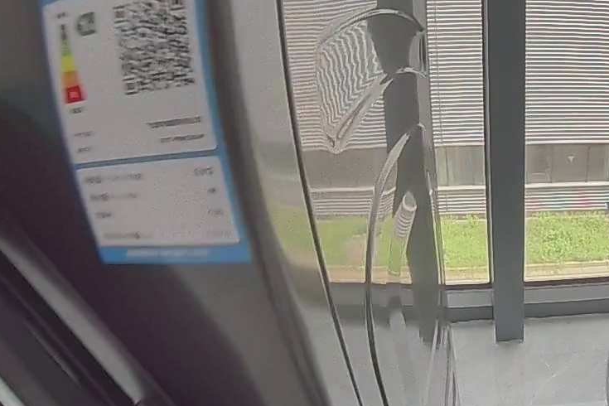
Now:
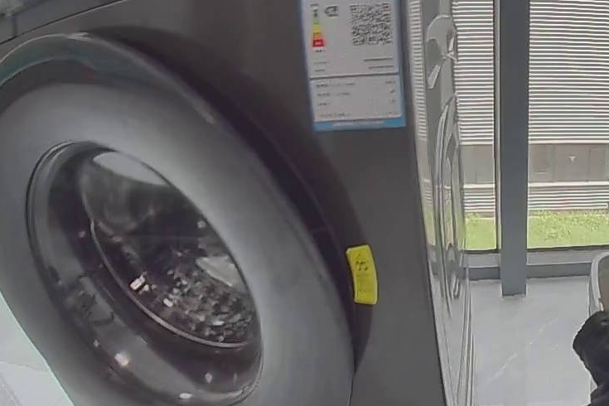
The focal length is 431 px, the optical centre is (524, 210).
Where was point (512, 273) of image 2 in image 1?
[507, 313]
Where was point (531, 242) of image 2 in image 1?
[529, 267]
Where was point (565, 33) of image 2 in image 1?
[562, 32]
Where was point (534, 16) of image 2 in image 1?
[530, 13]
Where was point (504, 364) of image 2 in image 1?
out of view
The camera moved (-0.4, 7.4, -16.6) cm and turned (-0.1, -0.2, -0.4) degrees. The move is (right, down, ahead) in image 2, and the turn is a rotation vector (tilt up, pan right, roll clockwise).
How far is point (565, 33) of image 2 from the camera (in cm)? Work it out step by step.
In image 1: (562, 32)
Lens distortion: too large to triangulate
Estimated depth ≈ 102.7 cm
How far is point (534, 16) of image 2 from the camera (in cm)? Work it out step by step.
In image 1: (530, 13)
Lens distortion: too large to triangulate
Estimated depth ≈ 100.2 cm
